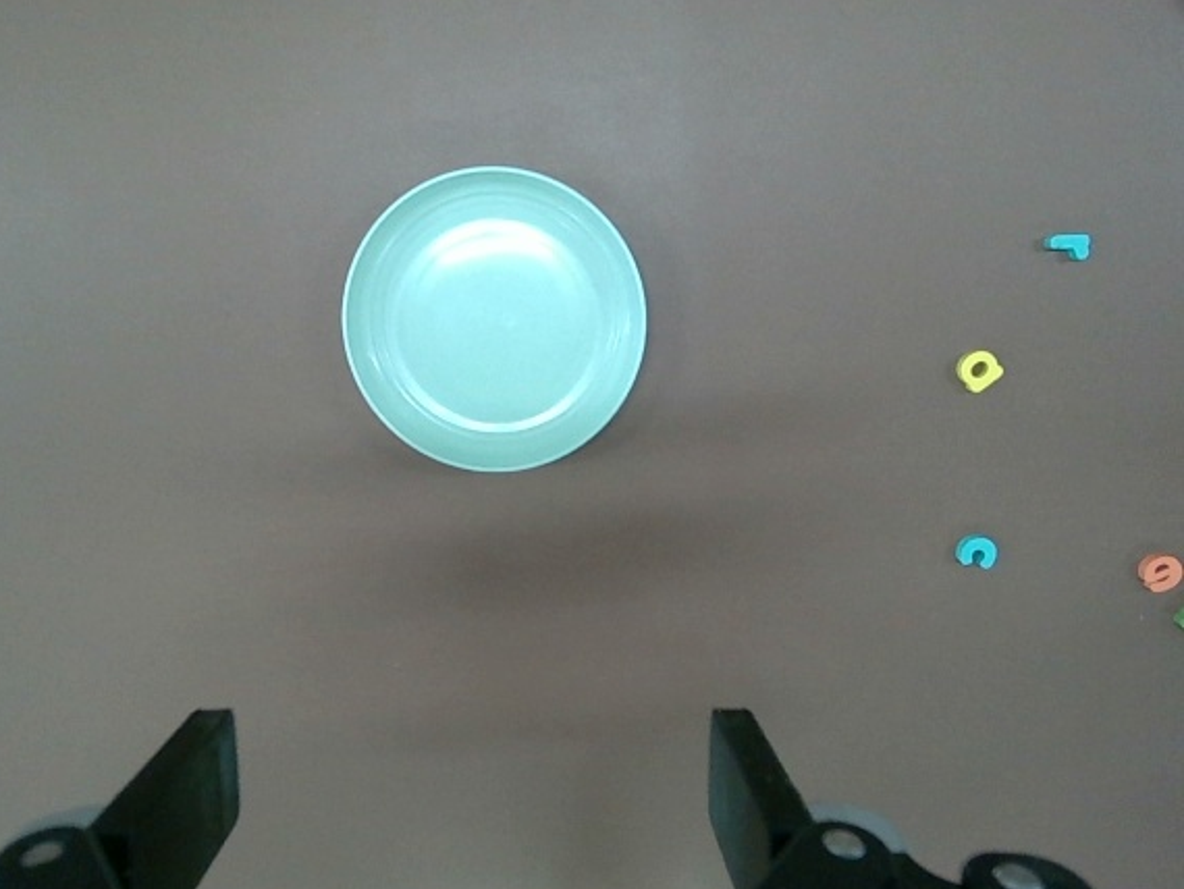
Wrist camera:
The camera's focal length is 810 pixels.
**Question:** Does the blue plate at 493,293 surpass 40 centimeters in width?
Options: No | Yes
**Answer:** No

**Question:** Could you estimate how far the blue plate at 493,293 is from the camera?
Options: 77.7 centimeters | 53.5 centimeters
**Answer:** 53.5 centimeters

